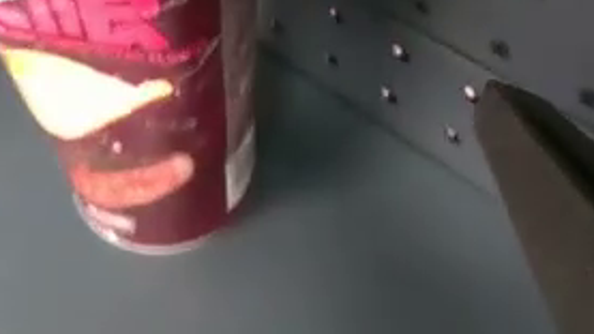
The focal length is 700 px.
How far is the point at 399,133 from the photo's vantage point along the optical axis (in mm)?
263

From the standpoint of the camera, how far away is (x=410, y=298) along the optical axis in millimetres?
240

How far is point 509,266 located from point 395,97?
6.6 centimetres

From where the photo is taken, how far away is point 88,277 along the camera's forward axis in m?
0.24

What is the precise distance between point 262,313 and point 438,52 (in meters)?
0.10

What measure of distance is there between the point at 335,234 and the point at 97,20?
136 mm

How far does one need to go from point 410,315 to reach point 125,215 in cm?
9.7

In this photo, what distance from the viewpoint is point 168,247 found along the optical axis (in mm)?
236

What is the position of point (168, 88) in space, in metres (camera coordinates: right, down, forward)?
(-0.030, -0.018, 0.159)

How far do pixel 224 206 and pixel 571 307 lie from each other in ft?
0.45

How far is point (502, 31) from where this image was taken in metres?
0.20

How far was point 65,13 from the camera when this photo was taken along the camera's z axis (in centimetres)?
13.2

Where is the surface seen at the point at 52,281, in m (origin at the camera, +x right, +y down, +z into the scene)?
(-0.085, 0.040, 0.235)

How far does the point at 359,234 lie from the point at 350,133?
0.129 feet

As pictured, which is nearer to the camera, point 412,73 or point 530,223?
point 530,223

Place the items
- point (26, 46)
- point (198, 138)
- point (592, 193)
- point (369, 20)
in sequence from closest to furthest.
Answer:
point (592, 193)
point (26, 46)
point (198, 138)
point (369, 20)

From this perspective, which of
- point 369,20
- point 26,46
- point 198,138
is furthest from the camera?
point 369,20

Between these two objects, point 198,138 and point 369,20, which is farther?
point 369,20

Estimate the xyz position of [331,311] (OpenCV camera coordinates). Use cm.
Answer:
(1.0, 4.7, 23.6)

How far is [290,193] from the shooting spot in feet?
0.84

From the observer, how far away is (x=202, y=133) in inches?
7.16

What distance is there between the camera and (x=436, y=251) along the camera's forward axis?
0.813 feet

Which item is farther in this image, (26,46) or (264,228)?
(264,228)
